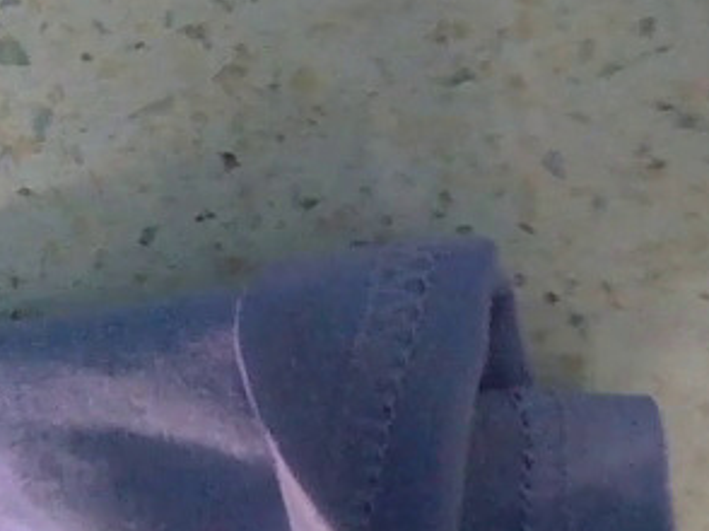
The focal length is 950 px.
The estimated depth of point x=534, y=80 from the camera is 12.9 centimetres.
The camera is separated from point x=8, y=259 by 12.4 centimetres.
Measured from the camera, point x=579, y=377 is 13.3 centimetres away.
